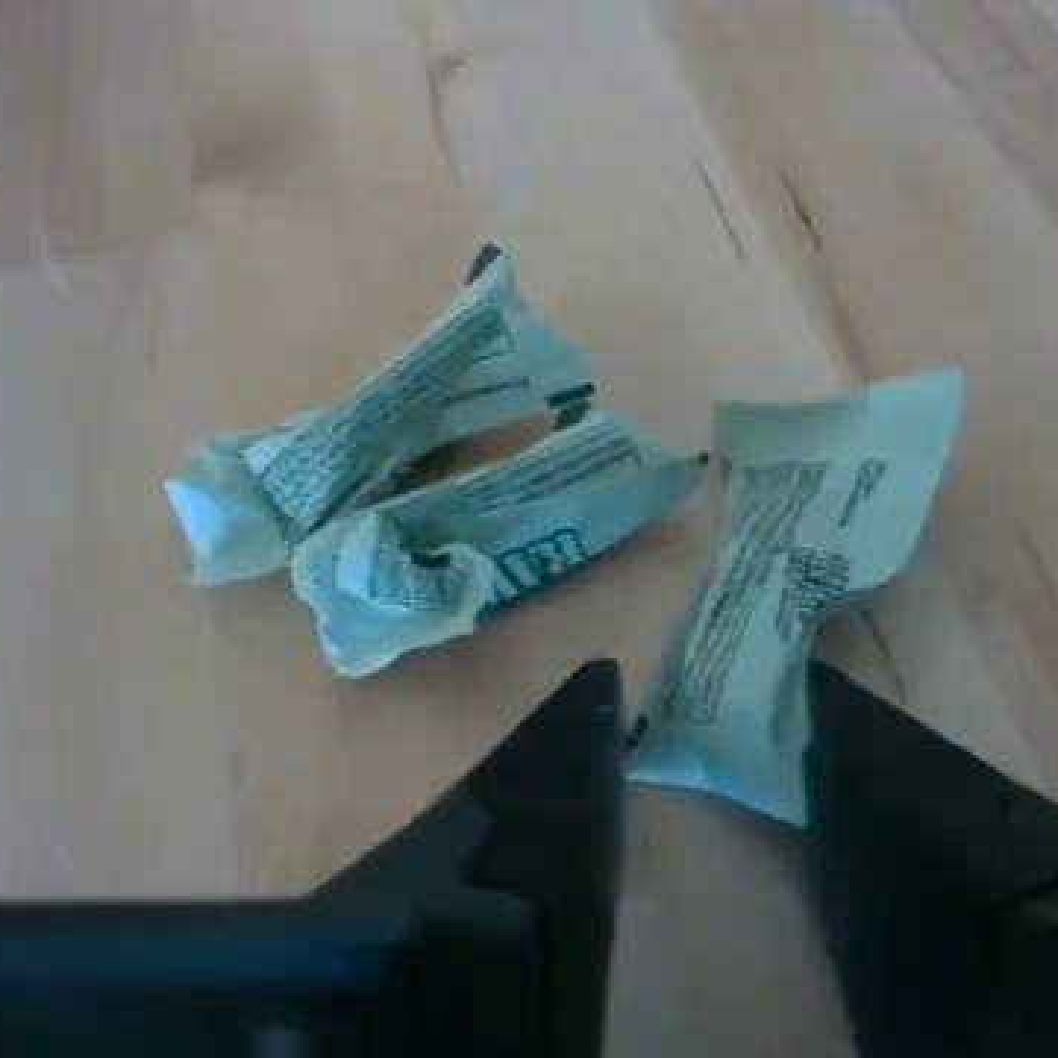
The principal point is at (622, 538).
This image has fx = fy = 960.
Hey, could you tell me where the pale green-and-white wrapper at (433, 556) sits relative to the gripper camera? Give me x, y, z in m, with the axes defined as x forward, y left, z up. (0.111, 0.022, -0.002)
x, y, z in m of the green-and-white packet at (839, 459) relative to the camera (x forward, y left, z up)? (0.111, -0.025, 0.009)
